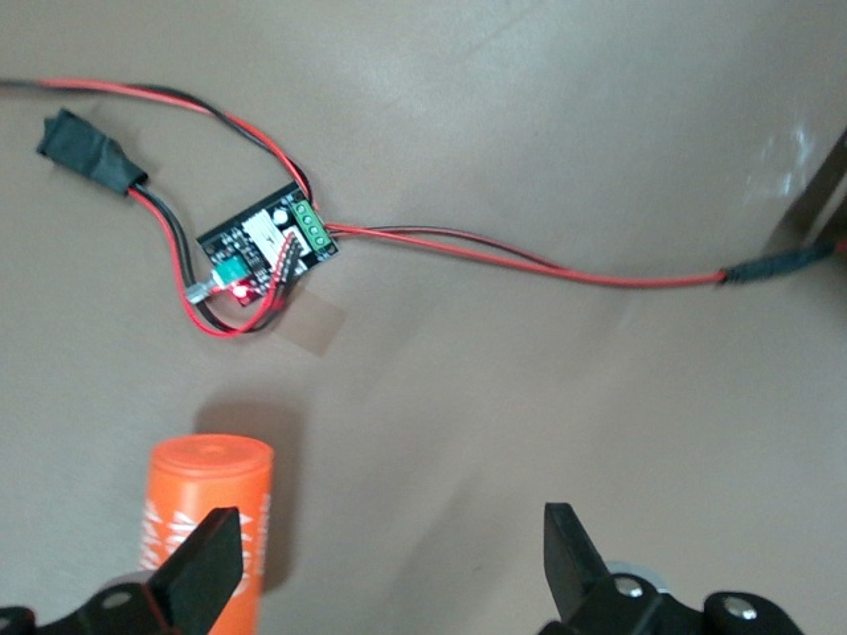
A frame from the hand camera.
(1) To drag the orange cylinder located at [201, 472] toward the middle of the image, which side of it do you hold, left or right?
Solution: right
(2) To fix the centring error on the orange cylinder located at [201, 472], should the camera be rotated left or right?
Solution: left
